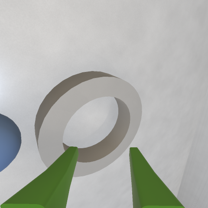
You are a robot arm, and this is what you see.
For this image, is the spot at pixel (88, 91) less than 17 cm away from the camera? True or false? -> True.
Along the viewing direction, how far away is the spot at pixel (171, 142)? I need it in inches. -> Depth: 11.7 in.
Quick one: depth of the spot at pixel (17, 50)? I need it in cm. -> That's 9.9 cm.
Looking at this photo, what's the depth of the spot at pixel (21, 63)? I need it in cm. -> Looks like 10.3 cm.
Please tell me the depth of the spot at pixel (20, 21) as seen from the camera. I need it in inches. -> Approximately 3.7 in.
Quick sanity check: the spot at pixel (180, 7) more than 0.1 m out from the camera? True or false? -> True.
